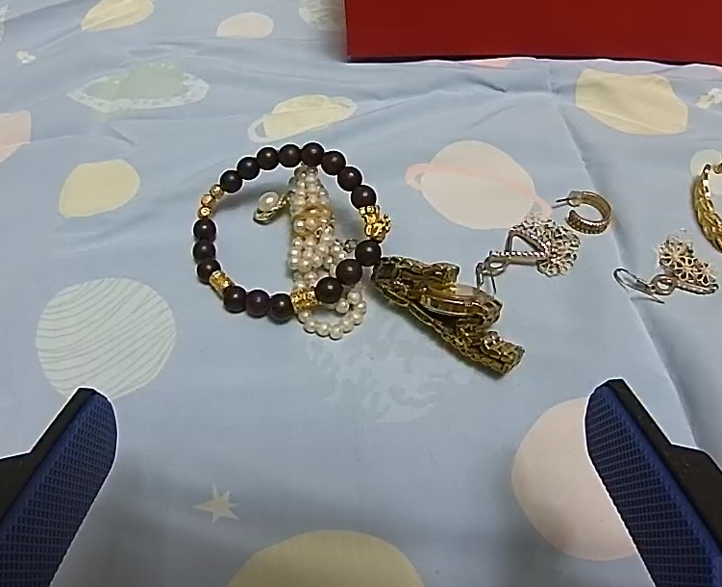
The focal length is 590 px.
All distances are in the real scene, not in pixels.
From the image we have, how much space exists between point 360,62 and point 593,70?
0.11 metres

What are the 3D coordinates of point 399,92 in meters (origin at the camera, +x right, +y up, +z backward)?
(0.016, 0.084, -0.241)

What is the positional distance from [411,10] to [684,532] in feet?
0.73

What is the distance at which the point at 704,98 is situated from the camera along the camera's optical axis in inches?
9.26

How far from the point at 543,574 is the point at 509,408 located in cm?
4.8

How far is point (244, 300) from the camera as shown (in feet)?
0.59

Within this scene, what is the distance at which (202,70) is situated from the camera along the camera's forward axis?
10.14 inches

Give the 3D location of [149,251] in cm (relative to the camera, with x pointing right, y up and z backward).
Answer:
(-7.3, 1.3, -19.6)

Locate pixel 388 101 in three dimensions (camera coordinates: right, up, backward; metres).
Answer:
(0.012, 0.079, -0.238)

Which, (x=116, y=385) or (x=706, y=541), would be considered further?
(x=116, y=385)

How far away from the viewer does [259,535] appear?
5.64 inches

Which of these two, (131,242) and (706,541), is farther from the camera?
(131,242)

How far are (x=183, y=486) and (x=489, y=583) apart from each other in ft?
0.27

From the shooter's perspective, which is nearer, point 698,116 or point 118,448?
point 118,448

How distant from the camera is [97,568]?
0.447 ft

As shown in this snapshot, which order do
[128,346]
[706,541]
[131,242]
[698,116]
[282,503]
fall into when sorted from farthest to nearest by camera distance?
[698,116] > [131,242] > [128,346] > [282,503] > [706,541]

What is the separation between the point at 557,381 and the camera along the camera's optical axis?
0.544 feet

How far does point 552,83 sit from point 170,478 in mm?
215

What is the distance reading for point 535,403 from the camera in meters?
0.16

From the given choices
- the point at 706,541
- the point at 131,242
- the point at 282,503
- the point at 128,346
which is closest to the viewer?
the point at 706,541

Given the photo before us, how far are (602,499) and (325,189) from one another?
13.8 centimetres

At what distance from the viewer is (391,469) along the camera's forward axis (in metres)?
0.15

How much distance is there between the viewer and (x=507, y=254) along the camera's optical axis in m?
0.19
